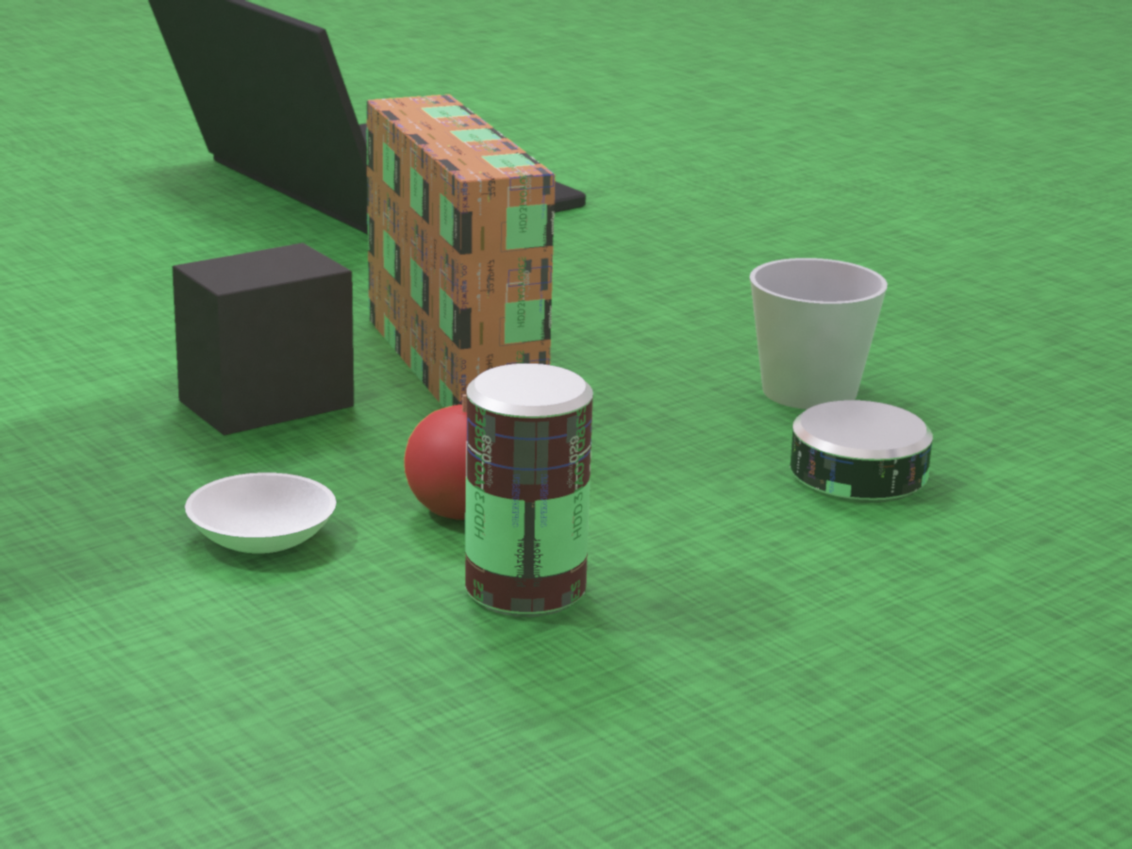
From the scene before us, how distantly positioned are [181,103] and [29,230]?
425 millimetres

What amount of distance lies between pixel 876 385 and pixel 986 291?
9.18 inches

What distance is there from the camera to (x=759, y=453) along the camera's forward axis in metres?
1.302

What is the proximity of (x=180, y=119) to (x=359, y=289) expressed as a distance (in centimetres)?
52.9

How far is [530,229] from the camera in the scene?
1293 millimetres

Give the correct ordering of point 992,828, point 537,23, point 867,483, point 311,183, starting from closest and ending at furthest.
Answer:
1. point 992,828
2. point 867,483
3. point 311,183
4. point 537,23

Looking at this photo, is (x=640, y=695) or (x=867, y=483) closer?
(x=640, y=695)

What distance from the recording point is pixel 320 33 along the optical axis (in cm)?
155.5

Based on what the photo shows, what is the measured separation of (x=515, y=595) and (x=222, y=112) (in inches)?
33.17

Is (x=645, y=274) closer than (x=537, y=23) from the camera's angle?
Yes

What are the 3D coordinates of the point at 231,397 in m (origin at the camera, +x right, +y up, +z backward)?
(-0.211, 0.017, -1.297)

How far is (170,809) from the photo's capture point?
0.920 m

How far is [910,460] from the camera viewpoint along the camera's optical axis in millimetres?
1231

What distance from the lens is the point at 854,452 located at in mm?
1225

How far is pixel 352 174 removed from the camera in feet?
5.399

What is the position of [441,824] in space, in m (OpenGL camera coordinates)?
(-0.056, -0.178, -0.915)

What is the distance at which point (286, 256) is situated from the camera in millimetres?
1339
